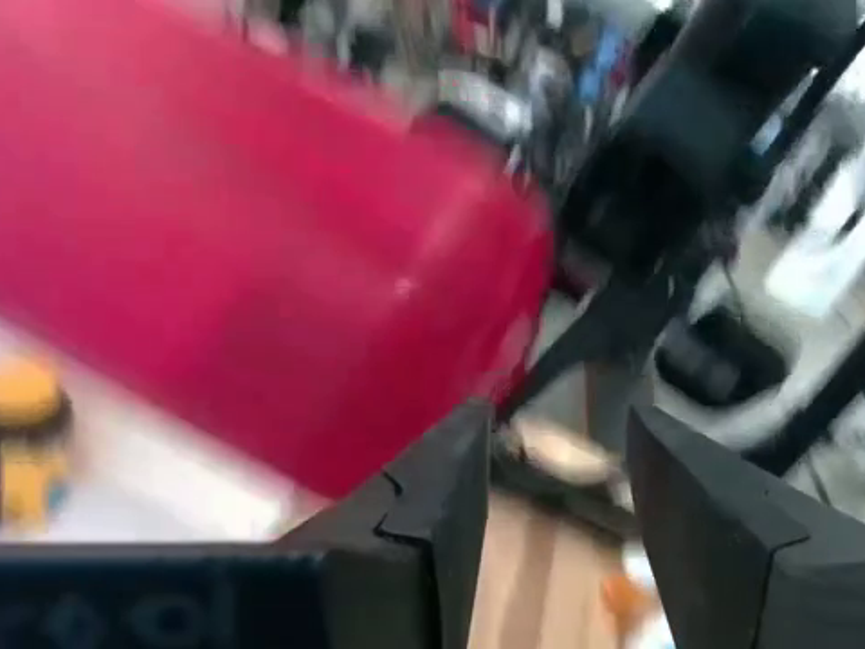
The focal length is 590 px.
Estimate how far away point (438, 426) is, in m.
0.092
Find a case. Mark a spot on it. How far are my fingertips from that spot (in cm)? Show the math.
Where the fingertips would meet: pixel (567, 431), depth ≈ 11.0 cm
Case: pixel (222, 269), depth ≈ 11.6 cm
Ahead = object depth - fingertip depth = 11.6 - 11.0 = 0.6 cm
Right of the fingertips ≈ -6.8 cm
Down from the fingertips ≈ -3.1 cm
Straight-line distance = √(ahead² + right² + down²) = √(0.6² + (-6.8)² + (-3.1)²) = 7.5 cm
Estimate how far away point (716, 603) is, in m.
0.072
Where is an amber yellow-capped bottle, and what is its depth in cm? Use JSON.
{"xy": [15, 437], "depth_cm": 43.2}
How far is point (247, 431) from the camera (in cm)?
11.8
